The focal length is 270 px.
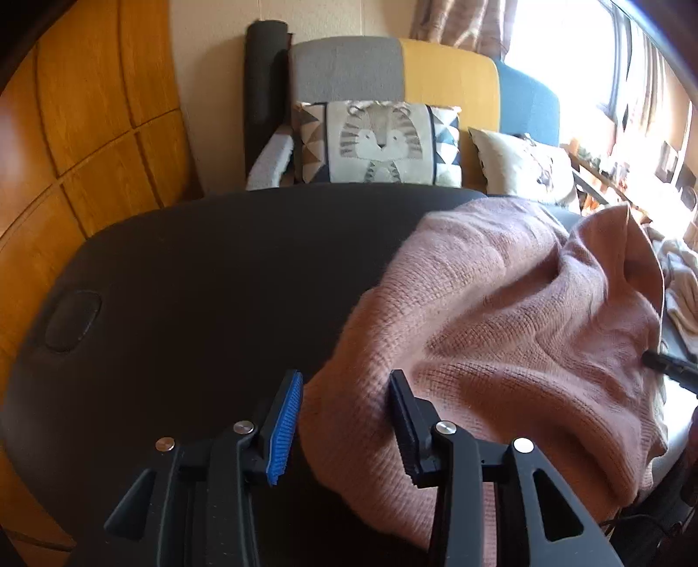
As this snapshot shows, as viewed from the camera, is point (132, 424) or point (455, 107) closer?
point (132, 424)

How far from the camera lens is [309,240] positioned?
1.113 feet

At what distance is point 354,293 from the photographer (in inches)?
11.04

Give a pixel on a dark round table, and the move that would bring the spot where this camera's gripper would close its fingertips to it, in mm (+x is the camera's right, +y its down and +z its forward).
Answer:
[196, 279], offset (-187, -68, 175)

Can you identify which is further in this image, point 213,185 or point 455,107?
point 213,185

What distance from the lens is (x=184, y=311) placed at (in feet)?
0.897

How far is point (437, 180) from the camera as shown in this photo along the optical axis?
73.0 centimetres

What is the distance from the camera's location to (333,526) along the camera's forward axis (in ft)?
0.469

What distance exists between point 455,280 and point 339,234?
223 mm

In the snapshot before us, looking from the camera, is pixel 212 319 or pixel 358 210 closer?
pixel 212 319

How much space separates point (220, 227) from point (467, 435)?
41.5 centimetres

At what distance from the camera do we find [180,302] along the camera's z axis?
0.926 feet

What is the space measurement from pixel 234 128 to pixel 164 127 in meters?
0.316

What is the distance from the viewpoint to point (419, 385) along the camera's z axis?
0.146m

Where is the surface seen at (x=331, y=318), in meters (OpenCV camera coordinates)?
(-0.011, 0.013, 0.262)

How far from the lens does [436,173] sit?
716 millimetres

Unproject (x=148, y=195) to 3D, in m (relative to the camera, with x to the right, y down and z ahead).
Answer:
(-0.670, -0.380, 0.690)

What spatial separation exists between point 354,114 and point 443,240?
2.324 feet
